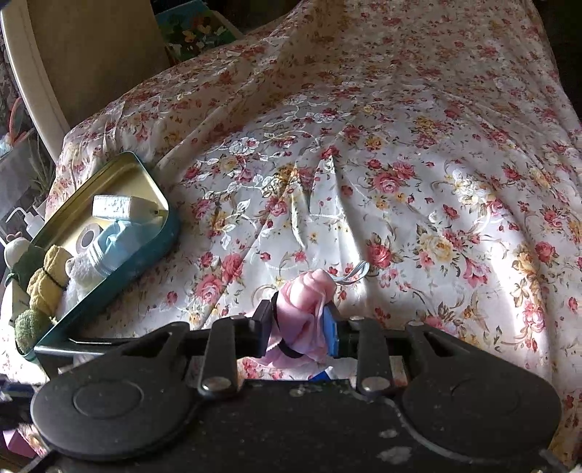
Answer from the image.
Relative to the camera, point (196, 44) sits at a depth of 63 cm.
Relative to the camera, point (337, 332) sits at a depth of 10 cm.
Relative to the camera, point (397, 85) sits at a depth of 40 cm.
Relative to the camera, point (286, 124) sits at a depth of 36 cm.
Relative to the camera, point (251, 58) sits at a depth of 42 cm.
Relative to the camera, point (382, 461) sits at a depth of 3 cm.
